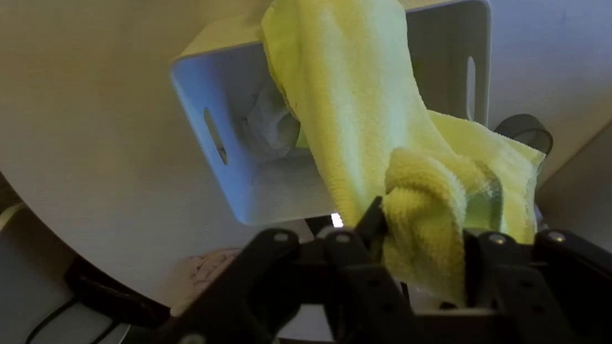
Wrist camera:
the surface at (35, 222) ↔ the surface at (208, 31) distance ... 75.8 cm
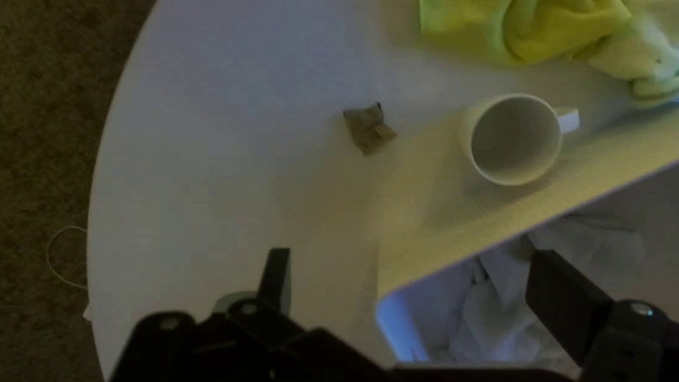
the surface at (110, 175) ↔ the surface at (360, 121) distance ... 30.7 cm
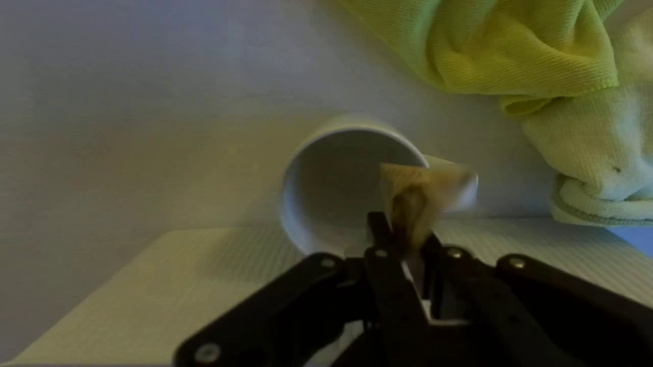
the surface at (138, 178) ↔ the surface at (473, 121) distance ... 27.0 cm
